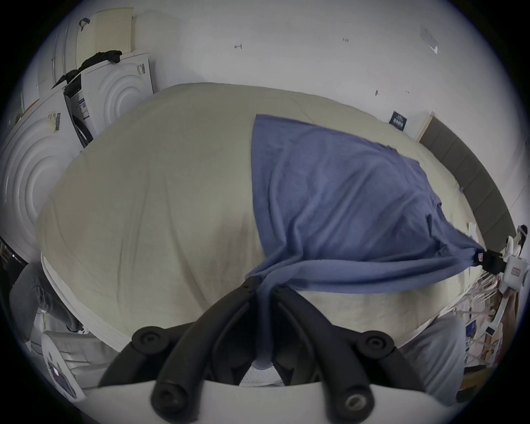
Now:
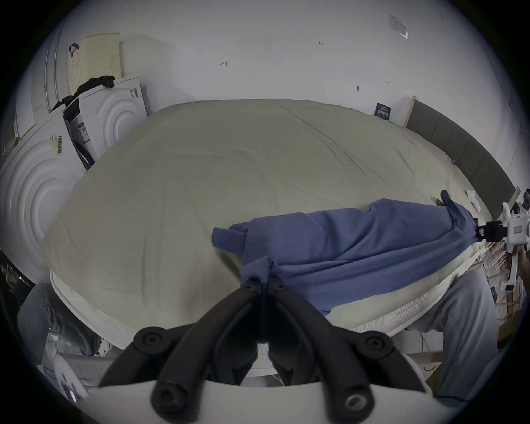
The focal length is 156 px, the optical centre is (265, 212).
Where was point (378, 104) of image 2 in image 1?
[395, 113]
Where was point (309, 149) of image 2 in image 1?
[308, 155]
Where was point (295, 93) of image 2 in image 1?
[309, 87]
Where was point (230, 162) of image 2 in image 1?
[217, 161]
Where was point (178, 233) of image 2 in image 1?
[151, 239]
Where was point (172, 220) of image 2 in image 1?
[147, 224]
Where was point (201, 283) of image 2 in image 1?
[165, 297]
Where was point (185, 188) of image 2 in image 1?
[166, 187]
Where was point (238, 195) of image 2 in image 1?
[216, 205]
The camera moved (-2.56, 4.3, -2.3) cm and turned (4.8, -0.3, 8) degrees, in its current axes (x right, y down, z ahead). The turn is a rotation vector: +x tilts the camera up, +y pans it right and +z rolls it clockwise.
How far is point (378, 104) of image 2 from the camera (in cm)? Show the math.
Match in image 1: (395, 113)
Lens distortion: too large to triangulate
Depth by eye ≈ 86.8 cm
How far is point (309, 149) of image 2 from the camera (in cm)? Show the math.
Match in image 1: (308, 155)
Lens distortion: too large to triangulate
Depth by eye ≈ 33.8 cm
